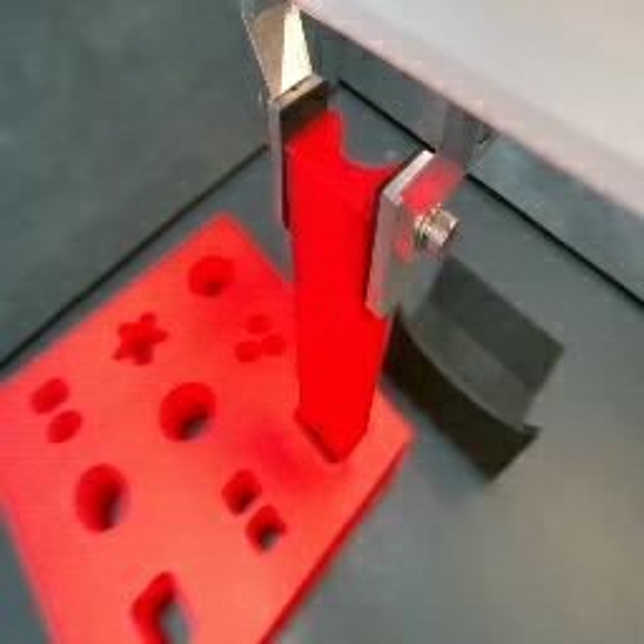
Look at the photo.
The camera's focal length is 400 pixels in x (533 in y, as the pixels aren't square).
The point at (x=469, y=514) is 0.0 cm above the table.
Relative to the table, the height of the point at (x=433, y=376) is 4.5 cm.
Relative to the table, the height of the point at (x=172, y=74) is 7.7 cm.
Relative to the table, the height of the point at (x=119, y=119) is 7.2 cm.
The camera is 31.4 cm above the table.
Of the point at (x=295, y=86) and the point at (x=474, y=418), the point at (x=295, y=86) is higher.
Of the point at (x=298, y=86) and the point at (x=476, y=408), the point at (x=298, y=86) is higher.
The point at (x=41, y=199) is 6.0 cm above the table.
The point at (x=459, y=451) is 0.0 cm above the table.
